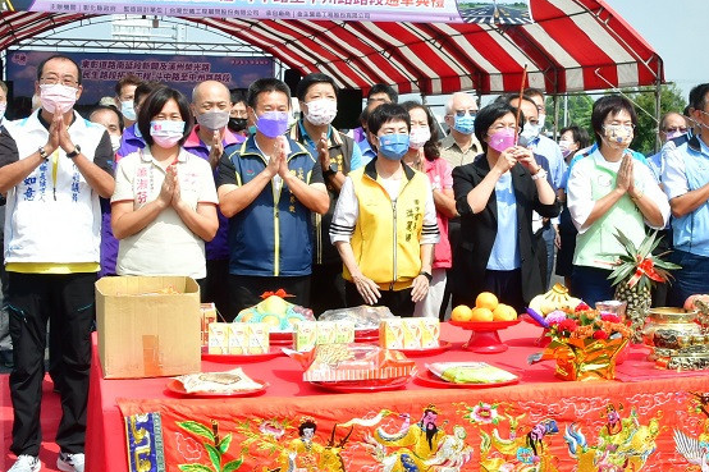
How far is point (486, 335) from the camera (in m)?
3.59
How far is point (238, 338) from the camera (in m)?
3.41
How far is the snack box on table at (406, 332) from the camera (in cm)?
348.8
